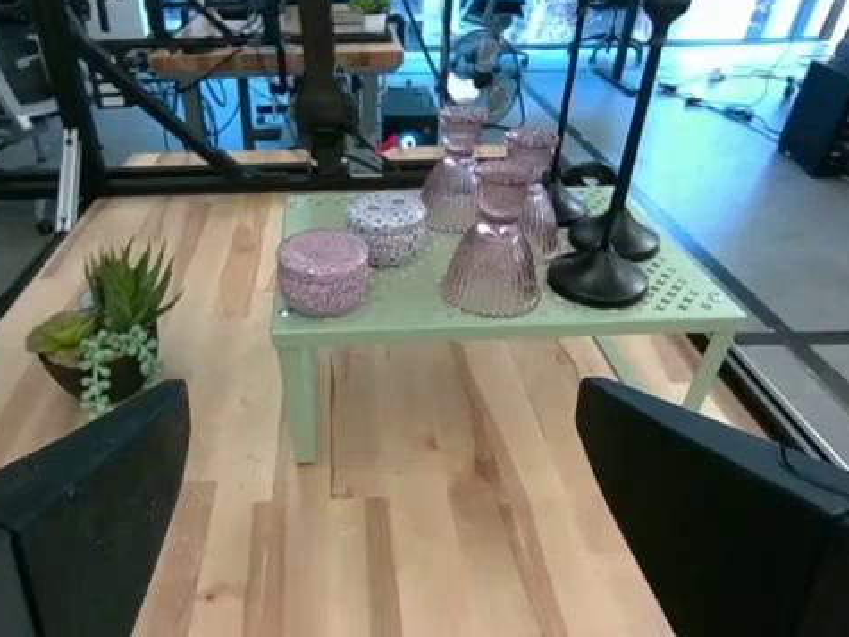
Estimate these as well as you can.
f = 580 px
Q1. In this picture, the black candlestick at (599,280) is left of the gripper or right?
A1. right

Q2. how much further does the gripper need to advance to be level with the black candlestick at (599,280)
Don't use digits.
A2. twenty-nine centimetres

